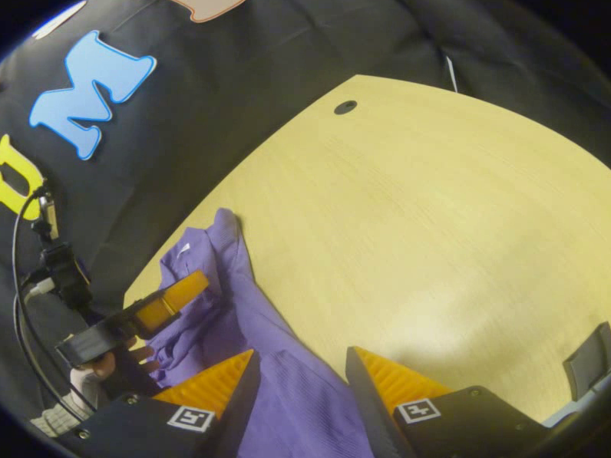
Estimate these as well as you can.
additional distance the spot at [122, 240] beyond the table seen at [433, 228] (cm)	41
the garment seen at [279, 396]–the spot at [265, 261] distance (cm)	22
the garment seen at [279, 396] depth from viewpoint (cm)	20
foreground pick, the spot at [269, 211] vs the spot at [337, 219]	spot at [337, 219]
